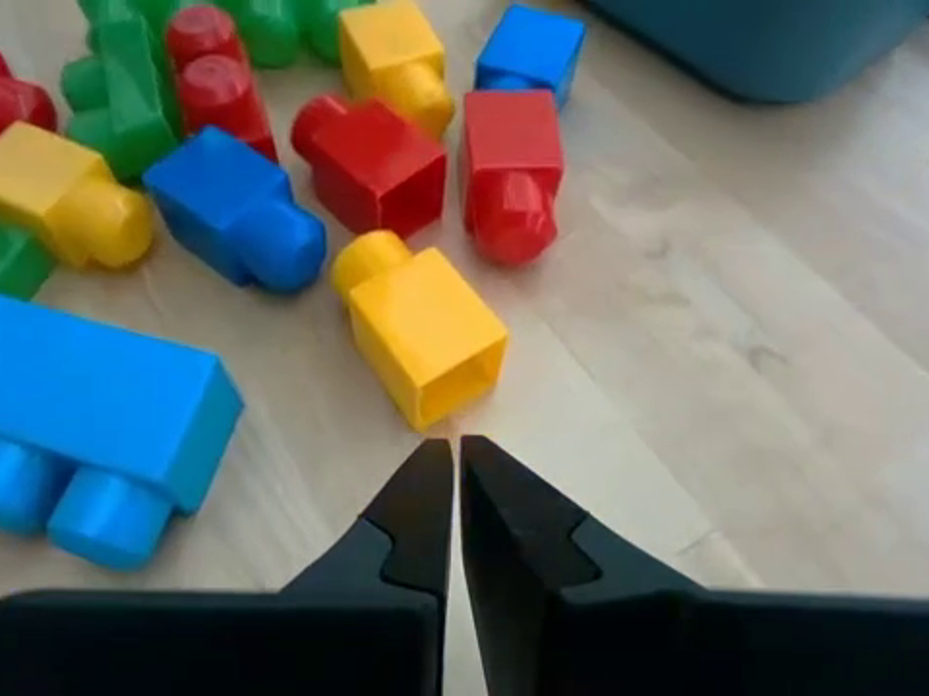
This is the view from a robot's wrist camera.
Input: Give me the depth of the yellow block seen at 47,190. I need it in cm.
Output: 20.3 centimeters
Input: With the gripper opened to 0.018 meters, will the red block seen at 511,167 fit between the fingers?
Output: no
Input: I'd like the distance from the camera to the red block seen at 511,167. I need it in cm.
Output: 20.3 centimeters
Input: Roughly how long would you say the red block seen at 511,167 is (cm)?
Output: 6.2 centimeters
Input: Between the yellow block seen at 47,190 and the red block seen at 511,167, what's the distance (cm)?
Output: 15.1 centimeters
